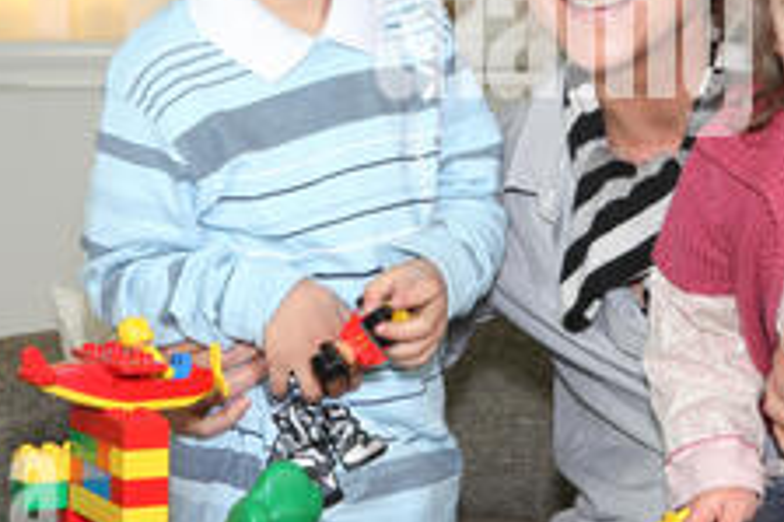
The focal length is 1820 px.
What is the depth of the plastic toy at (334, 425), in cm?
148.4
